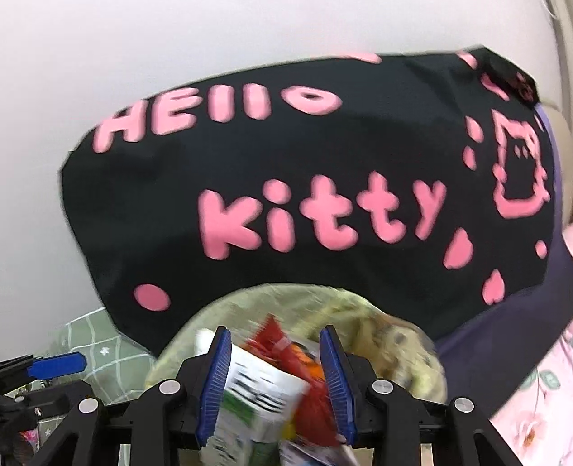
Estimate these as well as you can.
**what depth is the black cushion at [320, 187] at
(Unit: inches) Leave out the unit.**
10.5

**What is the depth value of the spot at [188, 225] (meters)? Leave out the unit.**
0.251

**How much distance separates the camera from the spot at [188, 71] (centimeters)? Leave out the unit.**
29.6

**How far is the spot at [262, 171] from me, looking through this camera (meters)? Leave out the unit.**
0.257

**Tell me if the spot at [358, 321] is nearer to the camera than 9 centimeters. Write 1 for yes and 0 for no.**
0

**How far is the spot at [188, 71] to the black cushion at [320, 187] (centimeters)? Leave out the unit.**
22.6

